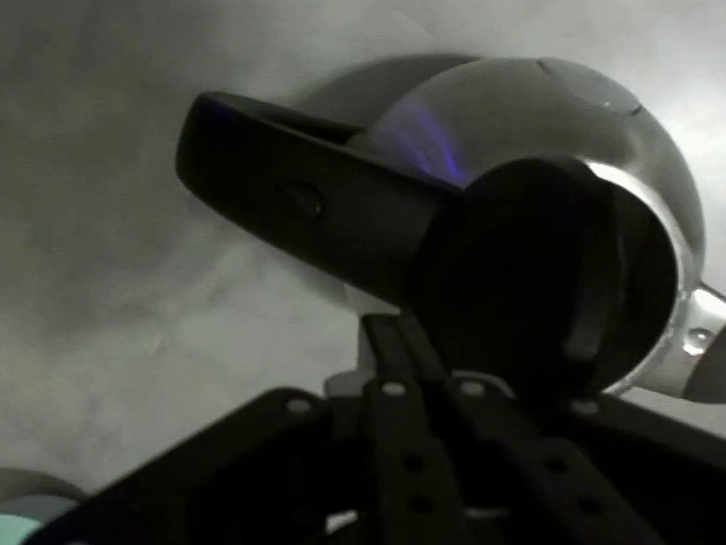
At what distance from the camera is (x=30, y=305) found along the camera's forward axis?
48.2 cm

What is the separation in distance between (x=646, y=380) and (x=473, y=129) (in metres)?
0.104

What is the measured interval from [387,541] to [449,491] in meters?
0.015

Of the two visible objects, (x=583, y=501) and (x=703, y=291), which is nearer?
(x=583, y=501)

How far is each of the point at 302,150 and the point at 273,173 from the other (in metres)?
0.014

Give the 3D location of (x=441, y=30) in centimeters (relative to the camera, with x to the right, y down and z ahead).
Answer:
(4.5, -14.3, 41.2)

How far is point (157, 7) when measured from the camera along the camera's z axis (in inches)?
16.66

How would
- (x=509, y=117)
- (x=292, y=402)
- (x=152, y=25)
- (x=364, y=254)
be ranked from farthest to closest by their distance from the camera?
(x=152, y=25)
(x=509, y=117)
(x=364, y=254)
(x=292, y=402)

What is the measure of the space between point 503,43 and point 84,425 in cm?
39.8

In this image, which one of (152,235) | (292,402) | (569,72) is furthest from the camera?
(152,235)

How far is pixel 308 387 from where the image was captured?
47.6 cm

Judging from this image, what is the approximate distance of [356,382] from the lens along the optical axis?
0.486ft

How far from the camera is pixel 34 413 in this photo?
1.655ft

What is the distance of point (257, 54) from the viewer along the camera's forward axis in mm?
424

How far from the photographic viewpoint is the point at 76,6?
0.428m

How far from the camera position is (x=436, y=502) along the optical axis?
0.090m

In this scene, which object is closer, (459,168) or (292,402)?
(292,402)

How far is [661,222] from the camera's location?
215 millimetres

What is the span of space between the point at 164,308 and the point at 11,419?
16.8 cm

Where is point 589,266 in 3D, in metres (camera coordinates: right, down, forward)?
(0.052, -0.001, 0.165)

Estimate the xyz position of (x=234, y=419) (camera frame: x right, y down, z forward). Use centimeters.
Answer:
(-2.2, 2.5, 11.4)

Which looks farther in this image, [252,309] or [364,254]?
[252,309]

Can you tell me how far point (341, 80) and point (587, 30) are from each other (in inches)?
5.56
